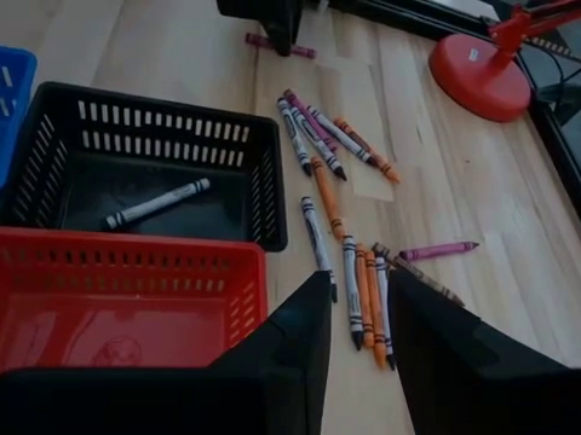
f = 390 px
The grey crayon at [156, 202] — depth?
0.286 m
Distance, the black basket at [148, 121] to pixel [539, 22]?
0.471 m
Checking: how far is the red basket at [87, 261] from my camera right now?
0.224 m
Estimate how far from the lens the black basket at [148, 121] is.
0.286 m
